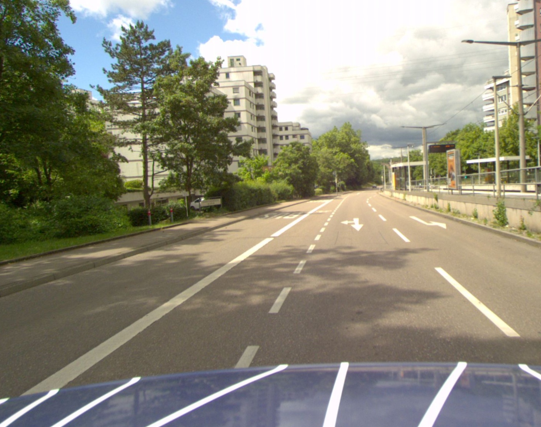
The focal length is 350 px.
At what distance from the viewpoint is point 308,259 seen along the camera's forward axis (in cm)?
823

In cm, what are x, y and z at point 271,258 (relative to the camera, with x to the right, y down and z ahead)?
(13, 107, 861)

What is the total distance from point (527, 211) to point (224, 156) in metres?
17.7

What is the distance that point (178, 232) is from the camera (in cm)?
1488

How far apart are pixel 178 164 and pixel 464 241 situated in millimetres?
17358

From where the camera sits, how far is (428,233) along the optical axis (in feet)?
35.7

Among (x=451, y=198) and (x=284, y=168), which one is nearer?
(x=451, y=198)

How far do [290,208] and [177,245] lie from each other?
16356 mm

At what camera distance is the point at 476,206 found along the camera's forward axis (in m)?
12.0

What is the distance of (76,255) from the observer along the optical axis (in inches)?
422

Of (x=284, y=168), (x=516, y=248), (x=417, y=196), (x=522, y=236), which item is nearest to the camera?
(x=516, y=248)

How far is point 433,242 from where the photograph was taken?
8.99m

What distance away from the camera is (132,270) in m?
8.56

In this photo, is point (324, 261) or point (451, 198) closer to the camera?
point (324, 261)

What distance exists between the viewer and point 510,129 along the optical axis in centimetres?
4067

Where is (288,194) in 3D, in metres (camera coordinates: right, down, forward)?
(2.45, -2.25, 39.55)

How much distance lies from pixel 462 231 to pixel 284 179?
112ft

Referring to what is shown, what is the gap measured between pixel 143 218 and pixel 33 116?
8.34 m

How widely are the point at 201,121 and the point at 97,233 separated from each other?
7.40m

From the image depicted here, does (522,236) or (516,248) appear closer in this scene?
(516,248)

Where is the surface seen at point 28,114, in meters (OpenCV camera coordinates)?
(-9.60, -4.16, 16.66)

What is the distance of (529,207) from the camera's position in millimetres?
8089

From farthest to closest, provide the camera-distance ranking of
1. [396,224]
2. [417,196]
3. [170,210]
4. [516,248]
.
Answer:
[417,196], [170,210], [396,224], [516,248]
